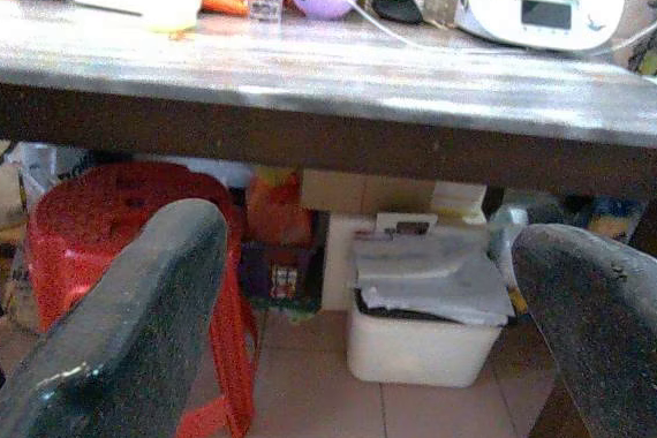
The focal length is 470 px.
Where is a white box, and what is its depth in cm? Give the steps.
Pixel: (390, 350)
Opposite edges: (349, 340), (483, 361)
Apparent size = sqrt((483 - 349)^2 + (361 - 340)^2) = 136 px
True size: about 27.7 cm
Depth = focal length * true size / apparent size = 470 * 27.7 / 136 = 95.7 cm
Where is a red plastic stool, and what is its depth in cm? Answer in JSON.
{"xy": [92, 214], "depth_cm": 65.3}
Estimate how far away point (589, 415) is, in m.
0.079
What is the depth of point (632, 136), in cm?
45.7
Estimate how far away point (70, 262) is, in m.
0.570
